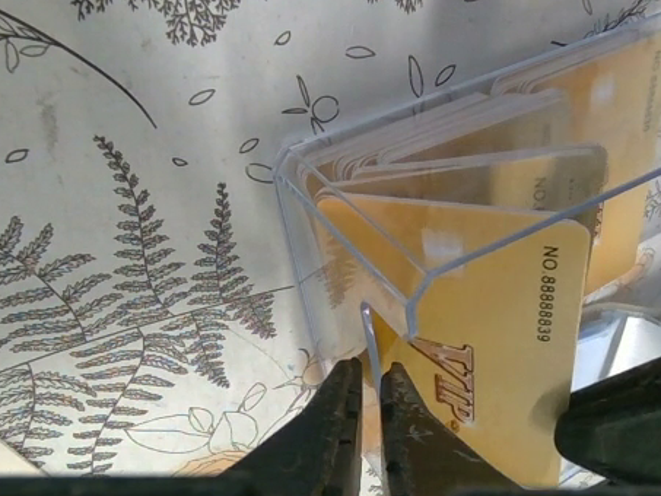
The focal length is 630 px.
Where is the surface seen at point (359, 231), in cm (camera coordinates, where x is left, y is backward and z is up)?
(-0.6, -13.0, 0.3)

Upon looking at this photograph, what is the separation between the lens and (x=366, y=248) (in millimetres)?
130

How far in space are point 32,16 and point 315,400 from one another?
0.08m

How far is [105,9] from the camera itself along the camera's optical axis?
0.12 metres

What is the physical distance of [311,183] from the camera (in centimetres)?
14.9

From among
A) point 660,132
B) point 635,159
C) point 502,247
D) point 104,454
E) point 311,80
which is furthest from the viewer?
point 660,132

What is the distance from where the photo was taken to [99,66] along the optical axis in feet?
0.41

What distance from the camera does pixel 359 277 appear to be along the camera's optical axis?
0.483ft

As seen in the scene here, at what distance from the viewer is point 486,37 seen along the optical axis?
161 mm

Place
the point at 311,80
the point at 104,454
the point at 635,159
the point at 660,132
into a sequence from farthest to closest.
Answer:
1. the point at 660,132
2. the point at 635,159
3. the point at 104,454
4. the point at 311,80

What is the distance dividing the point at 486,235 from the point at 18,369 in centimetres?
10.9

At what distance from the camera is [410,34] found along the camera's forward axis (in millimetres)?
151

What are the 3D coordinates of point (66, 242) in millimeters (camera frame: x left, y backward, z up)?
(56, -137, 1)

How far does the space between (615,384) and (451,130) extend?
0.07 metres

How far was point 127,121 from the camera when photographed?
0.431 ft

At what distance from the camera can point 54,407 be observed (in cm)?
15.5

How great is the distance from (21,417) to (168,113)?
0.266 feet

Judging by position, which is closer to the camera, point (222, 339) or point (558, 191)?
point (558, 191)

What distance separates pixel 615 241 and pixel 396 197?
119 mm

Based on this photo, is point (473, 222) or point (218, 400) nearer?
point (473, 222)

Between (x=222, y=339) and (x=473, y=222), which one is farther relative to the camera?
(x=222, y=339)

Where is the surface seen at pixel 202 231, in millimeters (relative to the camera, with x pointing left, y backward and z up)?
(30, -150, 4)

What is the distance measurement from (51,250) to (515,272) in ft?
0.32
